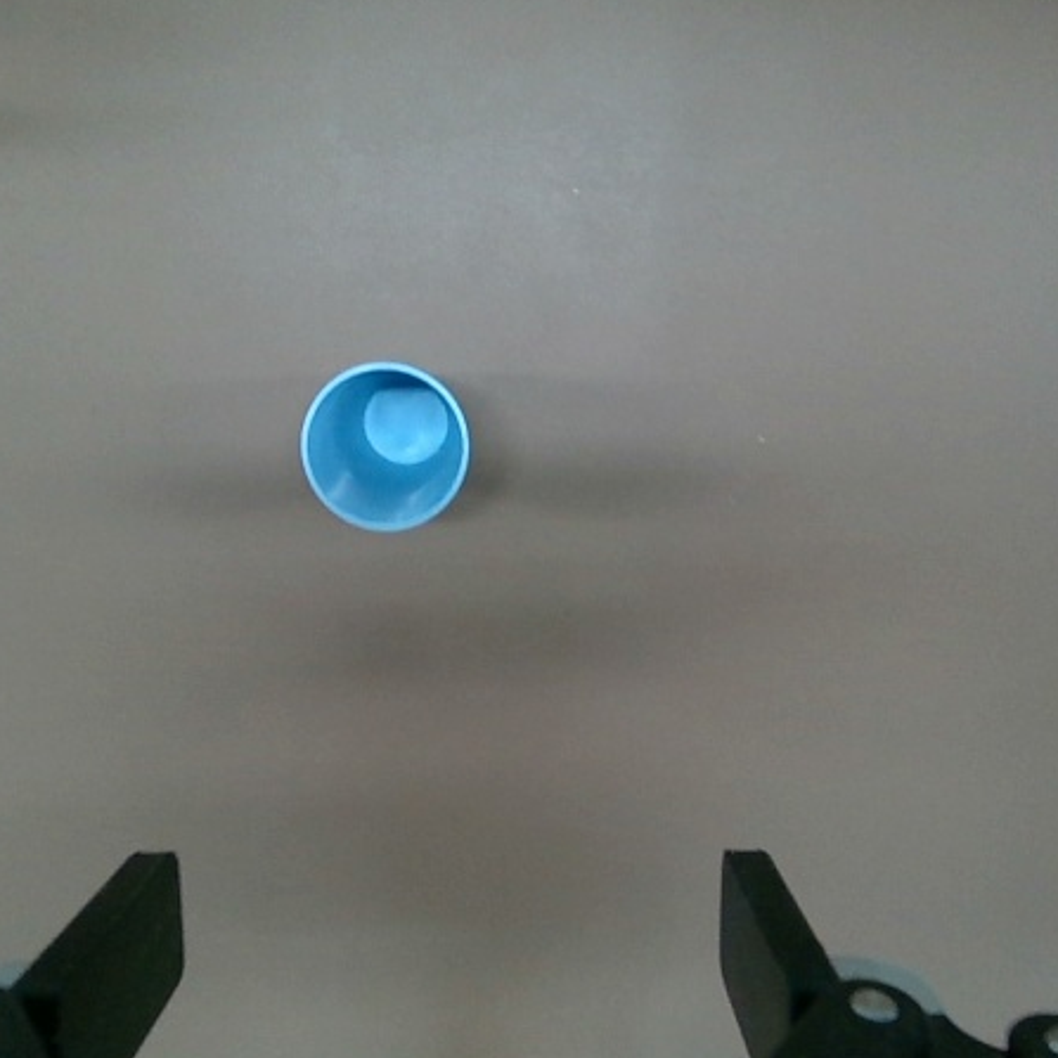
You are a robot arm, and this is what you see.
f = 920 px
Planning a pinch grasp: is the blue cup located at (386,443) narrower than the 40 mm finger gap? Nope.
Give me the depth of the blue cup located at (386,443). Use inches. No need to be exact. Around 21 in.
